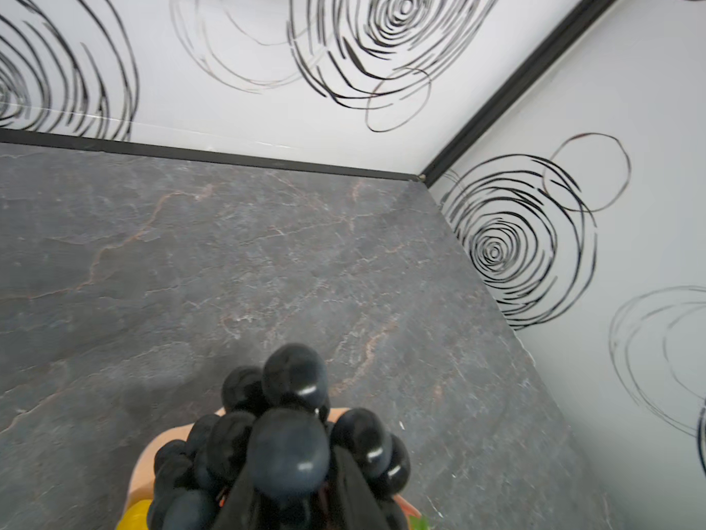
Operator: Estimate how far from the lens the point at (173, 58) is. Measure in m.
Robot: 0.378 m.
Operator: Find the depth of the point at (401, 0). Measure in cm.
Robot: Its depth is about 46.2 cm.
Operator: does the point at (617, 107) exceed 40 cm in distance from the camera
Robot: Yes
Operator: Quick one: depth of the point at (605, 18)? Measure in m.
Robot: It's roughly 0.609 m from the lens.
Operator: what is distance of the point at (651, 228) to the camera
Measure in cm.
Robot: Looks like 58.3 cm.
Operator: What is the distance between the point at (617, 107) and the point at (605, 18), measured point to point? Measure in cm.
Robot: Close to 13.4 cm.
